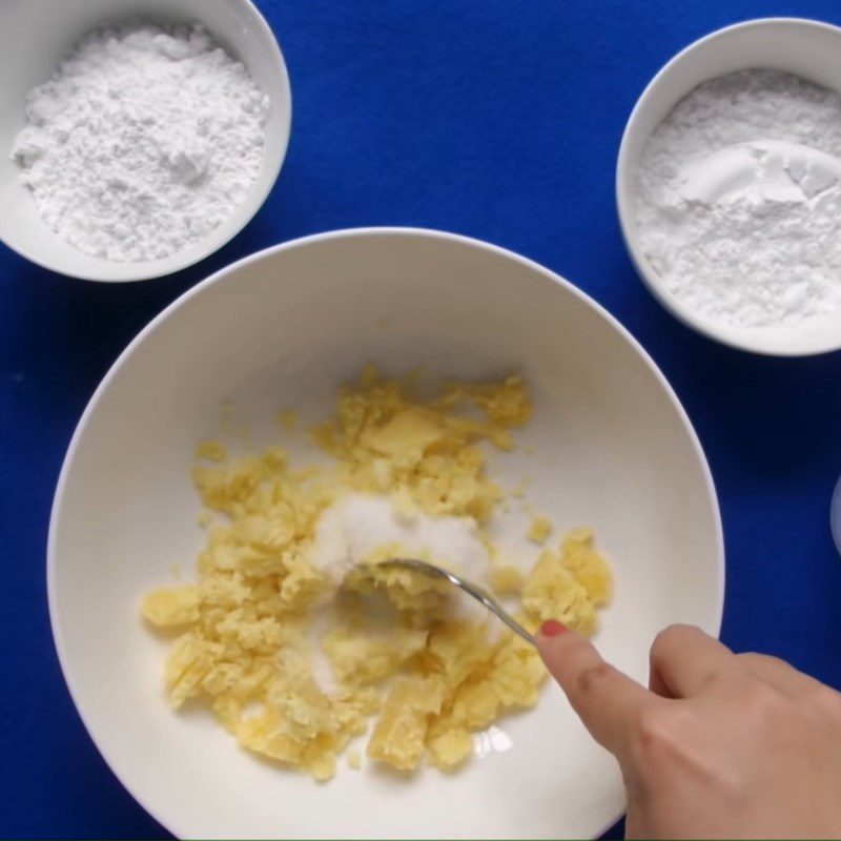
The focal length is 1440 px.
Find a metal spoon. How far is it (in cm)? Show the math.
Location: (467, 590)
Opposite edges: (384, 560), (533, 637)
Size in pixels = √((533 − 384)² + (637 − 560)²) = 168 px
True size ≈ 5.7 cm
Depth = focal length × true size / size in pixels = 1440 × 5.7 / 168 = 48.9 cm
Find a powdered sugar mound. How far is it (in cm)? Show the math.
Location: (143, 142)
Opposite edges: (38, 207), (248, 75)
Size in pixels = √((248 − 38)² + (207 − 75)²) = 248 px
True size ≈ 8.5 cm
Depth = focal length × true size / size in pixels = 1440 × 8.5 / 248 = 49.4 cm
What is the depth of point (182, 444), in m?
0.506
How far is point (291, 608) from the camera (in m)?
0.498
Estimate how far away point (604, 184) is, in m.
0.519
